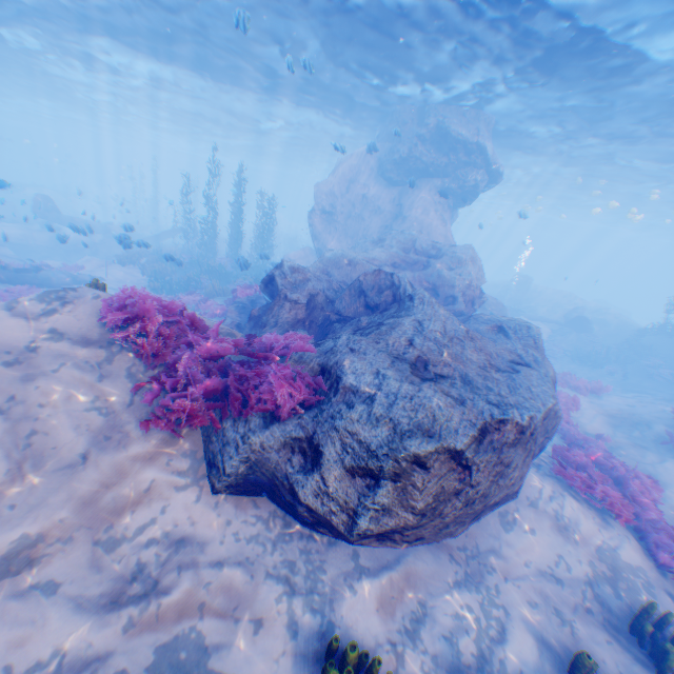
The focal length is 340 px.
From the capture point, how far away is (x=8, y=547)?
140 inches

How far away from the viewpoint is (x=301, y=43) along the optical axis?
15.5 metres

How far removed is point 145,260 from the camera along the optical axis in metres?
23.7

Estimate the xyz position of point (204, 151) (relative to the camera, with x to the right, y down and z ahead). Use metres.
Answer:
(-21.13, -29.72, 53.88)

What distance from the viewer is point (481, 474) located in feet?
15.8

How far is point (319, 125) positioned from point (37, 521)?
103 ft

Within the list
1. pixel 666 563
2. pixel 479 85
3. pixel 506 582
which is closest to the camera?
pixel 506 582

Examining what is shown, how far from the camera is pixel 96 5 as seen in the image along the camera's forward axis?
15508mm

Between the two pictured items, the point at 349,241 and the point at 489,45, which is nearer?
the point at 489,45

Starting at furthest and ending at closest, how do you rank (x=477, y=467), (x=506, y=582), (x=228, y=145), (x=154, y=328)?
(x=228, y=145)
(x=506, y=582)
(x=154, y=328)
(x=477, y=467)

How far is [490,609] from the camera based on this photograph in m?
5.35

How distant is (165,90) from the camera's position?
85.7ft

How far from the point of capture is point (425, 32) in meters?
13.0

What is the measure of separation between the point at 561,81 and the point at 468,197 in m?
6.96

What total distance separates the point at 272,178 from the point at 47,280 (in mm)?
68841

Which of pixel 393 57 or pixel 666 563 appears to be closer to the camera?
pixel 666 563

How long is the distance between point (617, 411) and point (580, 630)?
38.3 ft

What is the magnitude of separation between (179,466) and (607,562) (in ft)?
26.0

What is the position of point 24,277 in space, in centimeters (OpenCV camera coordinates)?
(-1428, -272, 1541)

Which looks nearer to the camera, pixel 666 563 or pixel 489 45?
pixel 666 563

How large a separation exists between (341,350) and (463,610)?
4.49 m

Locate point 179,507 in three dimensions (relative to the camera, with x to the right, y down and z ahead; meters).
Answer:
(-2.12, 2.29, 4.54)

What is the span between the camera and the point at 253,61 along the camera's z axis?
1831 centimetres
